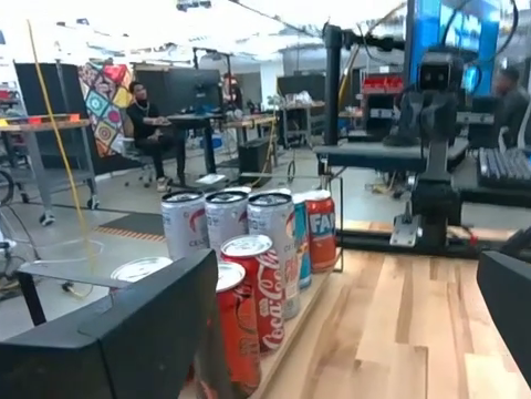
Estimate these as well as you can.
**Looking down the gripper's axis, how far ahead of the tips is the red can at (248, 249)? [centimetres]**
Roughly 23.6 cm ahead of the tips.

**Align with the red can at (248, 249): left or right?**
From what I can see, left.

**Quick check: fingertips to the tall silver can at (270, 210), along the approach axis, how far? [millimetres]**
That'd be 288 mm.

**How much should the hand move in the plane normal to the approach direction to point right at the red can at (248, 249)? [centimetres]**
In the end effector's frame, pointing the fingers straight at the red can at (248, 249) calls for a shift of 8.1 cm left and 11.7 cm down.

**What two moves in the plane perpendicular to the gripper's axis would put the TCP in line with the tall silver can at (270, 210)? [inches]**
Move the gripper 2.5 in left and 3.7 in down.

